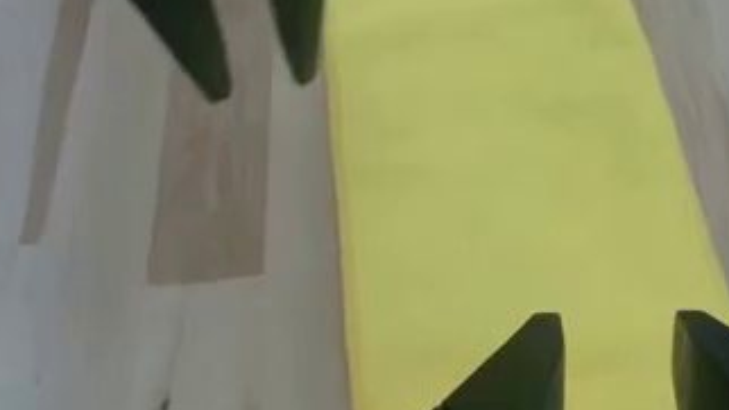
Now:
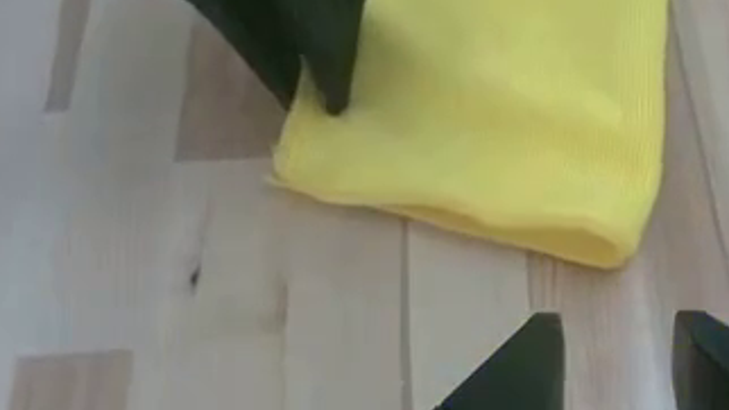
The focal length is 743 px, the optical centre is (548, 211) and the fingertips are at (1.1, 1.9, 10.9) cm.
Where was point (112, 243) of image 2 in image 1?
[83, 374]
